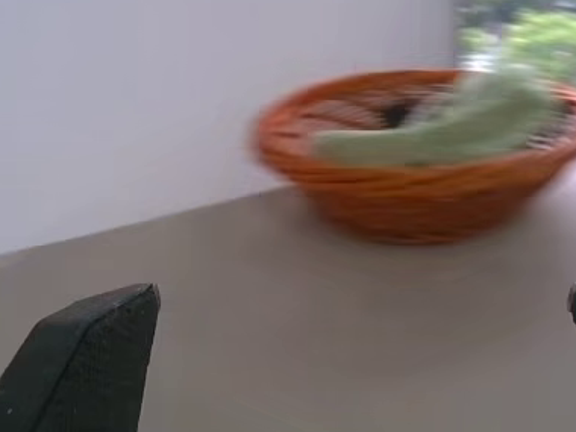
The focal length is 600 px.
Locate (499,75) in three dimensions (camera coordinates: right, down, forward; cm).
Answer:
(16.6, -11.1, 47.5)

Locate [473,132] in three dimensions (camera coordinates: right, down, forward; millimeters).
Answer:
(138, -62, 447)

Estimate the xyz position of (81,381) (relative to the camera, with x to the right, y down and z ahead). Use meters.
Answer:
(-0.025, 0.020, 0.070)

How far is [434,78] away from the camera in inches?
21.89

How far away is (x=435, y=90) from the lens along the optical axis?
21.83 inches

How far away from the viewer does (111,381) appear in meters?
0.080

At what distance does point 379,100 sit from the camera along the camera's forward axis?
0.564 m

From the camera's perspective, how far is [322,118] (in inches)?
21.45

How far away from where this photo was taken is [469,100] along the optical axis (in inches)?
18.97

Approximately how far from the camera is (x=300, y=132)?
51.5 cm

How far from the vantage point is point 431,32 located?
71.5 cm

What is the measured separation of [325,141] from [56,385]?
389 mm

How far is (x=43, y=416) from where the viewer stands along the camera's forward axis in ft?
0.202
